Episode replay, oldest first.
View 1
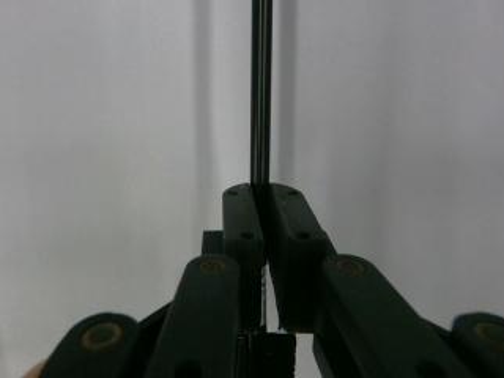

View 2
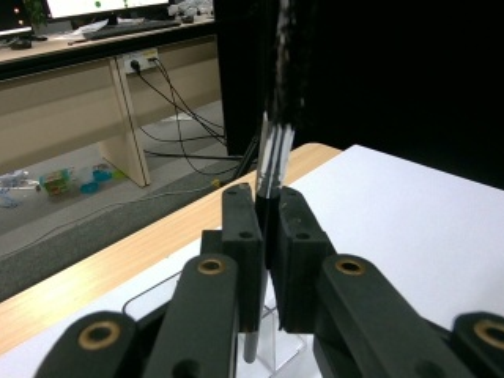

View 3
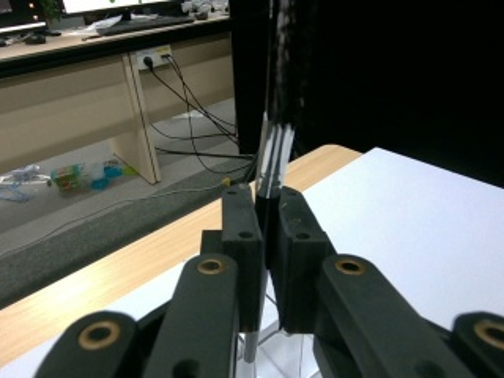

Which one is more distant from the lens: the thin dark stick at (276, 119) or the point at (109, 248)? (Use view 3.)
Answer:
the point at (109, 248)
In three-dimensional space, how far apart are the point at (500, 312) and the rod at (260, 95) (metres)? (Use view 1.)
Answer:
about 0.153 metres
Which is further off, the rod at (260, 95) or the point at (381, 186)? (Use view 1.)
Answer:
the point at (381, 186)
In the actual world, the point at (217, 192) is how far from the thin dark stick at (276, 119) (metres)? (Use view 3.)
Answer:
about 1.669 metres
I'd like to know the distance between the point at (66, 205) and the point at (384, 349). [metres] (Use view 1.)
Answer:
about 0.138 metres
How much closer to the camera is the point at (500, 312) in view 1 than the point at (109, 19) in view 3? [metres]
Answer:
1.497 metres
